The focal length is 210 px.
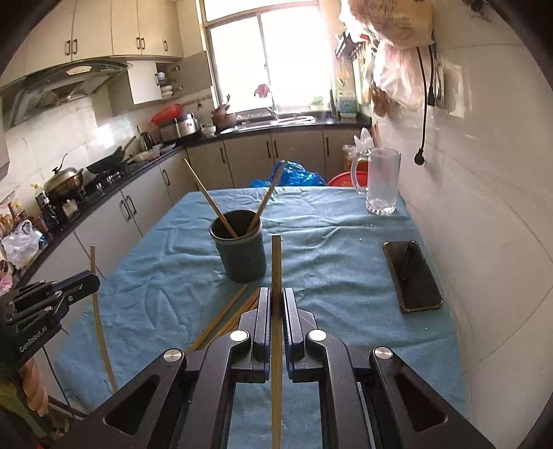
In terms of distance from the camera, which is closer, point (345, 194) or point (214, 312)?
point (214, 312)

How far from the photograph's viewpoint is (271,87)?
163.5cm

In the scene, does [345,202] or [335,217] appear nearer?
[335,217]

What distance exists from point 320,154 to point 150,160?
1.207 metres

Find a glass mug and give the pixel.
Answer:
(380, 183)

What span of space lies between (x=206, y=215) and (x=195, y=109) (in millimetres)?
1854

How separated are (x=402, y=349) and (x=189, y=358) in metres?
0.273

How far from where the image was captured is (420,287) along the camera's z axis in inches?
10.97

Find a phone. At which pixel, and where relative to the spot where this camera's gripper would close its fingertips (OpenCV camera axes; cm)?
(411, 276), offset (23.5, 2.8, 17.2)

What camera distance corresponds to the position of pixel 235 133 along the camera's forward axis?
55.37 inches

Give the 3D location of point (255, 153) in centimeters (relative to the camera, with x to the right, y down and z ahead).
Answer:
(-12.5, -62.9, 147.8)

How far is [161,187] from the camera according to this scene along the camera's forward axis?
51.80 inches

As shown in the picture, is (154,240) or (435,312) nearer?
(435,312)

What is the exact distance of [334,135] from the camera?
4.182 feet

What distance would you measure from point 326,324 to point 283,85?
6.711ft

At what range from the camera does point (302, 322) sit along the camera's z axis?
0.090 meters

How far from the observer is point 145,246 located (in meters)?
0.490

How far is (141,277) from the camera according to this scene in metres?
0.397

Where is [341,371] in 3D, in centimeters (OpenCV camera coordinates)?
(2.3, 4.4, 5.7)
